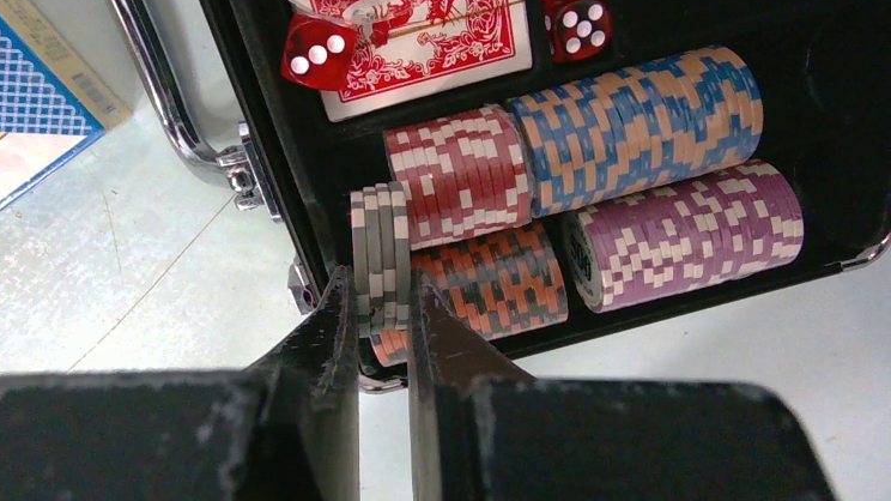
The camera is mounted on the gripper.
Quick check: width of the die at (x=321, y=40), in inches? 0.7 inches.
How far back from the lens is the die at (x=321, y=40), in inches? 5.2 inches.
